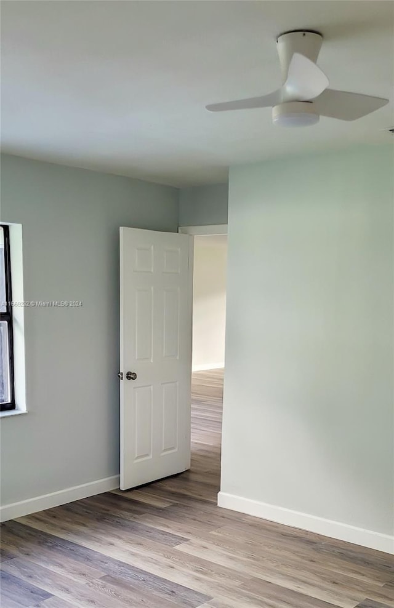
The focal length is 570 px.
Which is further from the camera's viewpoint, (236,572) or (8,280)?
(8,280)

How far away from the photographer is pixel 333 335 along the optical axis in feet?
12.3

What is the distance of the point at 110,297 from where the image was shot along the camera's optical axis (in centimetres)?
459

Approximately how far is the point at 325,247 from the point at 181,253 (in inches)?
61.7

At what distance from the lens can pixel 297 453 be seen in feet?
12.9

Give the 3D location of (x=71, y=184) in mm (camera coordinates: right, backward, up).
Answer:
(-943, -4273, 897)

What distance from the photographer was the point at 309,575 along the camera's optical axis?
3.24 meters

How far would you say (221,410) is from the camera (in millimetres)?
7629

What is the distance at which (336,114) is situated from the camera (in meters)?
2.15

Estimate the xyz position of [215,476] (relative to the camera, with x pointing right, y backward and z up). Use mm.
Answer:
(166, -5012, -1524)

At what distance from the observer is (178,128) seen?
126 inches

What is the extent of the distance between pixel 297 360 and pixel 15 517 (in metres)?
2.25

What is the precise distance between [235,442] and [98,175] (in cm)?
232

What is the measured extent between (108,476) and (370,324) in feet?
8.08

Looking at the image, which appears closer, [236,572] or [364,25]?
[364,25]

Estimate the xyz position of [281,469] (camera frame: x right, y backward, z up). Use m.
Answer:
(0.59, -4.02, -1.17)

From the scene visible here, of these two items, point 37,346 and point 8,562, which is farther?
point 37,346

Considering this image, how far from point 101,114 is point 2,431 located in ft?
7.40

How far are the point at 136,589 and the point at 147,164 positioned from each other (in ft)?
9.20

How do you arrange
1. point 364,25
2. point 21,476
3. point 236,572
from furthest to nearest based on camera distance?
point 21,476, point 236,572, point 364,25

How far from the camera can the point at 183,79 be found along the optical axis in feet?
8.07

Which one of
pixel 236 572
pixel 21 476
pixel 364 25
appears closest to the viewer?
pixel 364 25

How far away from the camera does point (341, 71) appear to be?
2371mm
